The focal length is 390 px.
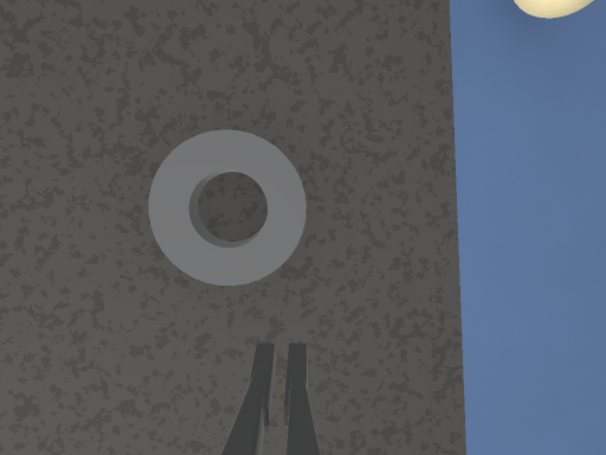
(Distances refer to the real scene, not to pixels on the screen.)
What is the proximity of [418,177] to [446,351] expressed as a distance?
3.43 inches

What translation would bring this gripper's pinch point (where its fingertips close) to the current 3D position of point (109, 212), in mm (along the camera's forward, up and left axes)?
(49, 47, 80)

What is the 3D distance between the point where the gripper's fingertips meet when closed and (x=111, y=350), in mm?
100

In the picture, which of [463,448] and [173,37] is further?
[463,448]

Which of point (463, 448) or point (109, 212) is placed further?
point (463, 448)

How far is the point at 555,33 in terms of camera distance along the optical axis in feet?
0.599

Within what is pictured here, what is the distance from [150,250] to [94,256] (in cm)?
2.5

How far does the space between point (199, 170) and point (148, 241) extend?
4.6 centimetres

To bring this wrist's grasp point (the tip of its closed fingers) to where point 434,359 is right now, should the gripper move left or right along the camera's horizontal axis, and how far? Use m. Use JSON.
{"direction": "right", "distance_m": 0.072}

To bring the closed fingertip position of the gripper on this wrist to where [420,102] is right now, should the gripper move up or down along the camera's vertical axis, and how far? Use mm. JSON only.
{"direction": "up", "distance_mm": 98}

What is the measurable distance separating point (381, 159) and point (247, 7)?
89mm

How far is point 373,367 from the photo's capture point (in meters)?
0.192

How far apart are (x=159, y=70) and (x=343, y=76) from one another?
0.268 feet

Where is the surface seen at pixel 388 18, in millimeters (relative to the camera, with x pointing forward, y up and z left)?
(176, 94, -39)

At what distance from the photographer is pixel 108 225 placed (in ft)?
0.577

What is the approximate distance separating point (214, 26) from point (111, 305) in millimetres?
133

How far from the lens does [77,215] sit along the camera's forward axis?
0.174 meters

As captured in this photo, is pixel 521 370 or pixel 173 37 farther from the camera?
pixel 521 370

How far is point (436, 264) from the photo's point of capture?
189mm

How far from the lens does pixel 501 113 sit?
0.185m

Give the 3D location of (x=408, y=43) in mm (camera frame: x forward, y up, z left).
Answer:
(177, 84, -48)

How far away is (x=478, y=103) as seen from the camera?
183 millimetres

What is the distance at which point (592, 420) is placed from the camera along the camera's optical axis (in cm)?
20.4

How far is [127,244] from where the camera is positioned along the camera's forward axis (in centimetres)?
17.7

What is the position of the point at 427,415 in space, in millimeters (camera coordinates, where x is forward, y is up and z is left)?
(196, -94, -63)
